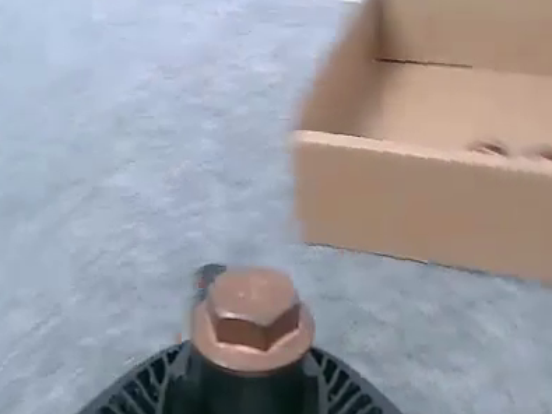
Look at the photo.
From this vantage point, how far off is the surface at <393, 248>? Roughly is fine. Around 0.31 m
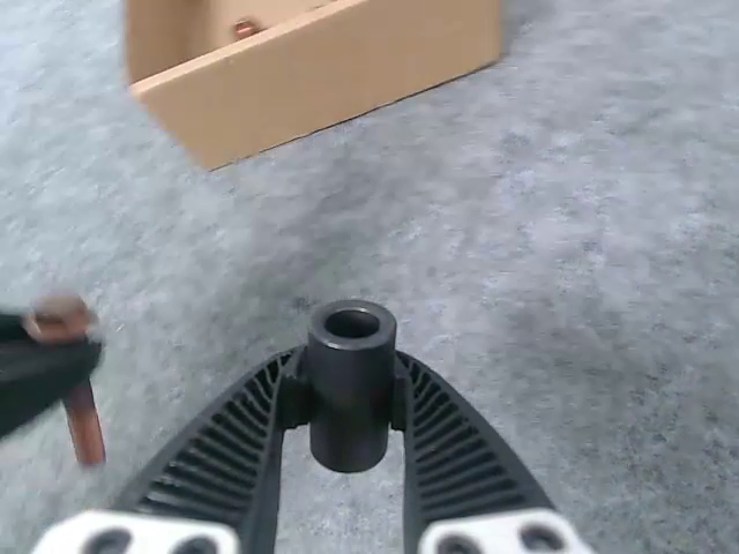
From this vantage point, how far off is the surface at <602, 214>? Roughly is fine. Around 0.24 m
